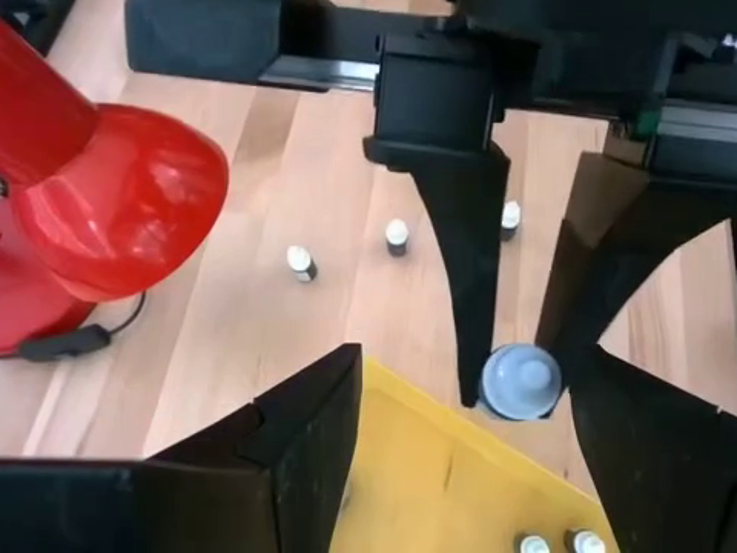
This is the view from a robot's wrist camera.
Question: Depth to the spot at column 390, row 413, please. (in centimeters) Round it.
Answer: ~39 centimeters

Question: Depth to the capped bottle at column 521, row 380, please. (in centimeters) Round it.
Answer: ~11 centimeters

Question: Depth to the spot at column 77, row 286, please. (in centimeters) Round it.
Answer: ~29 centimeters

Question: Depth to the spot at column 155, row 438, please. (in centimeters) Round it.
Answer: ~40 centimeters

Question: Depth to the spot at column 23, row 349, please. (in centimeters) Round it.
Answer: ~41 centimeters

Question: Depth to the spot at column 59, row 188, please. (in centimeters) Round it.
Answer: ~25 centimeters

